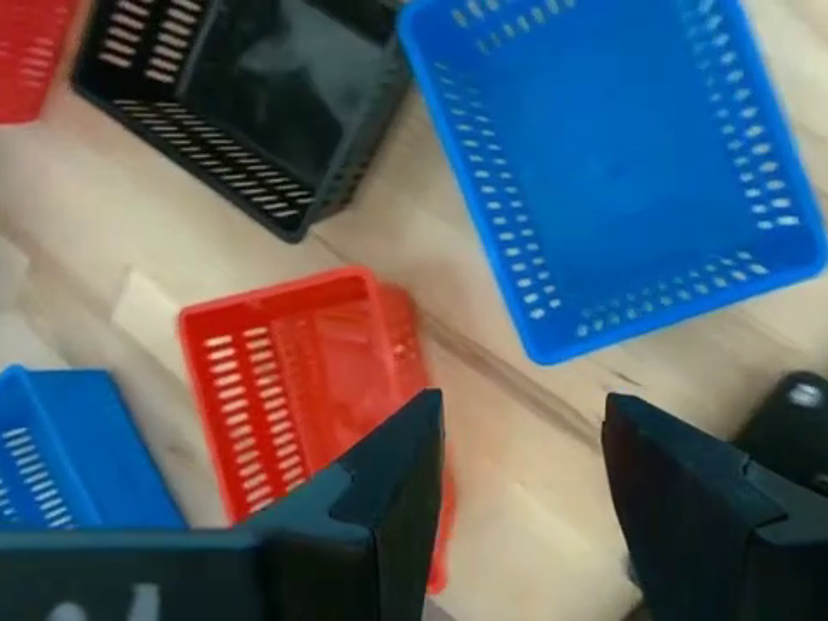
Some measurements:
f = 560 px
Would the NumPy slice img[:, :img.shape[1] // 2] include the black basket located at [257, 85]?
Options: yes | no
yes
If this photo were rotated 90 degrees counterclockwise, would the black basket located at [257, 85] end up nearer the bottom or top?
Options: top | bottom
bottom
